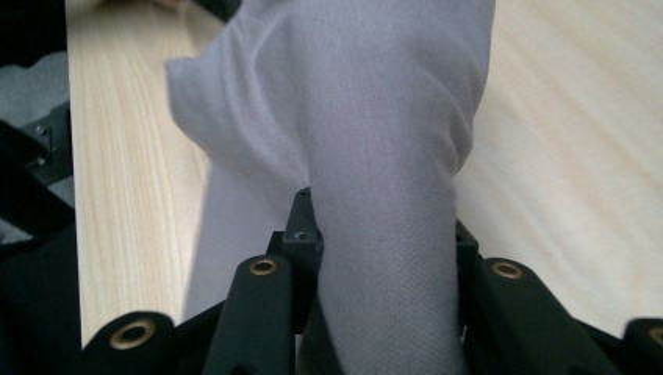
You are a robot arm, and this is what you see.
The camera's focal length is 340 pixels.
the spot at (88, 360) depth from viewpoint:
2.0 inches
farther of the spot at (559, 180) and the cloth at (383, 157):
the spot at (559, 180)
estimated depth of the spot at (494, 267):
2.8 inches
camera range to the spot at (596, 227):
6.1 inches
